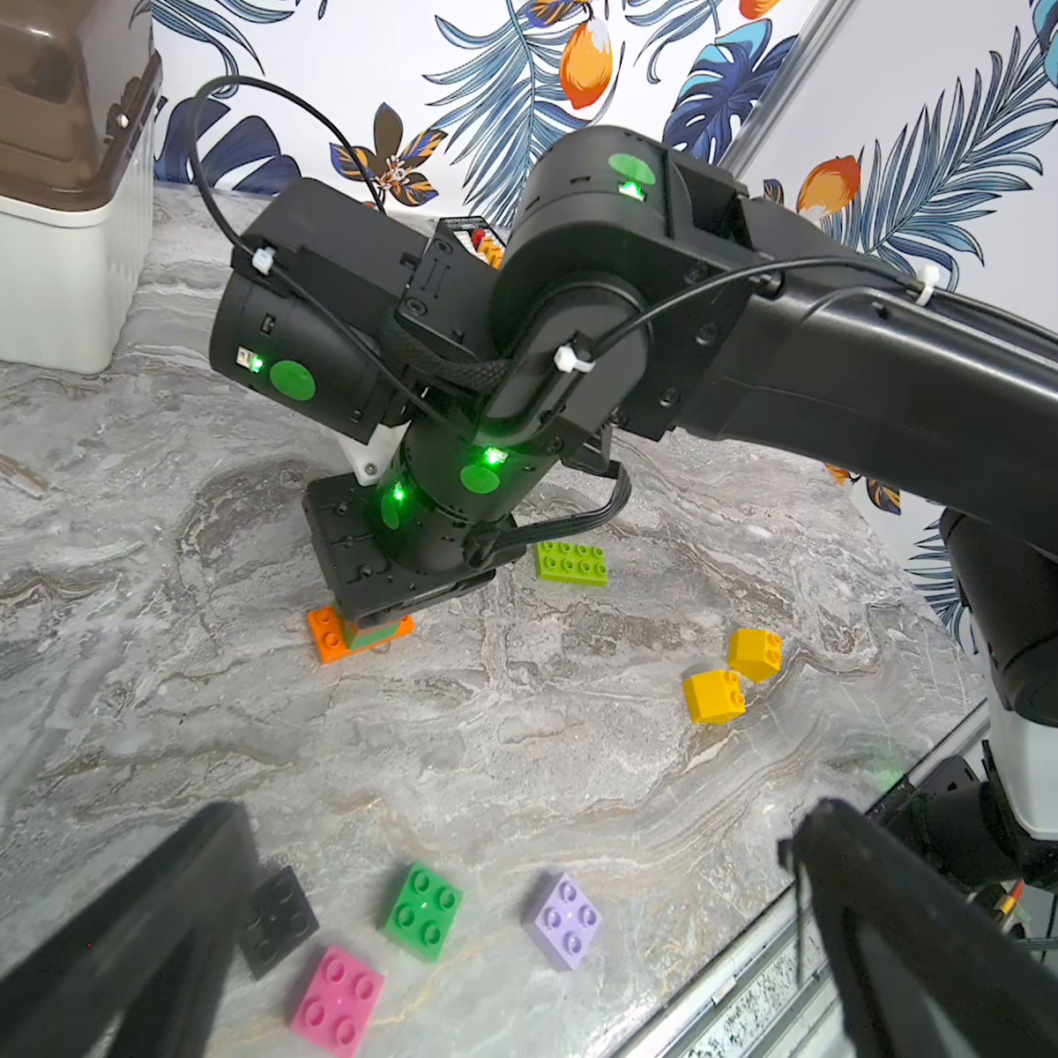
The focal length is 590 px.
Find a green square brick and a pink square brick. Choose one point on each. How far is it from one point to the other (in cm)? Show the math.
Green square brick: pixel (428, 901), depth ≈ 31.4 cm
Pink square brick: pixel (334, 1016), depth ≈ 27.6 cm
Offset across the image ≈ 4.6 cm
Depth offset = 31.4 - 27.6 = 3.8 cm
Straight-line distance = sqrt(offset across the image^2 + depth offset^2) = sqrt(4.6^2 + 3.8^2) = 6.0 cm
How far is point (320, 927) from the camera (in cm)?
30.4
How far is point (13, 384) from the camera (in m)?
0.39
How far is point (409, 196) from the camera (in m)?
0.70
